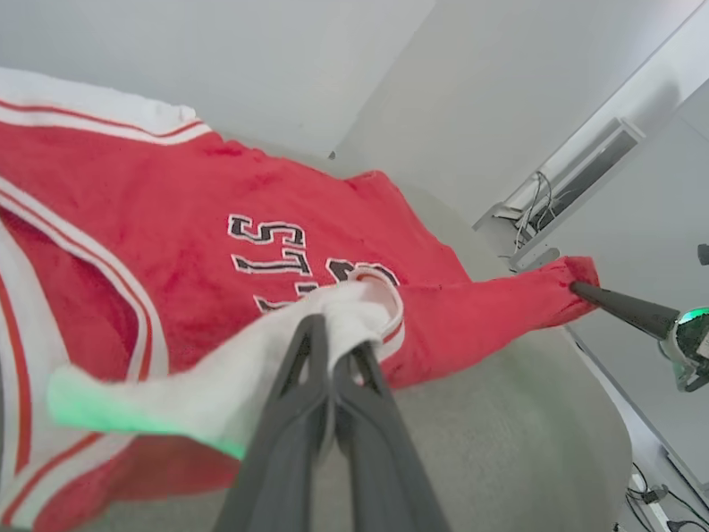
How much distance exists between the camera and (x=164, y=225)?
9.76 inches

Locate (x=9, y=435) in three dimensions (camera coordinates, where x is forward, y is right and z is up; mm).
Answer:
(141, -116, -57)

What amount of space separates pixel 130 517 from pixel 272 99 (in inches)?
22.90

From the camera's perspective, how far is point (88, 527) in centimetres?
14.1

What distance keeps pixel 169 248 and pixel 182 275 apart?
0.02 m

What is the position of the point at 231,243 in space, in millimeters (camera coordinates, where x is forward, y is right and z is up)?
(271, -77, 15)

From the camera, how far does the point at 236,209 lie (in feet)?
0.97

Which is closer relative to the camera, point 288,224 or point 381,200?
point 288,224

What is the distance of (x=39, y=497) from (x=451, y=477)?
0.20m

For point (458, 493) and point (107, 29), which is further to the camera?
point (107, 29)

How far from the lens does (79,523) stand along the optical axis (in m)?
0.14

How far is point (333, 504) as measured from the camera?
204mm

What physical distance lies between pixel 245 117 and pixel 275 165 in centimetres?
30.5

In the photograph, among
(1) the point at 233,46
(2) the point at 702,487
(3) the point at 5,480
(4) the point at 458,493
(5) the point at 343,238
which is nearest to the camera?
(3) the point at 5,480

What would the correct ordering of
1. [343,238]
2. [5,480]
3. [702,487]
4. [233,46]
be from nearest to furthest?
[5,480], [343,238], [233,46], [702,487]

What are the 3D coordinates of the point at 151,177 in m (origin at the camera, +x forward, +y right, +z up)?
(0.271, -0.129, 0.057)

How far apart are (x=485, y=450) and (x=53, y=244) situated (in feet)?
0.91

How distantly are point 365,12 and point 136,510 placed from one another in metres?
0.63

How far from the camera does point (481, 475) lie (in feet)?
0.90

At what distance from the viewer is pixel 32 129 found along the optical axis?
0.24m

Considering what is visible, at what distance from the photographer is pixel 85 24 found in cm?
41.8

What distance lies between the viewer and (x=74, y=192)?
228 millimetres

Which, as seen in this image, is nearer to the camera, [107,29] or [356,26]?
[107,29]
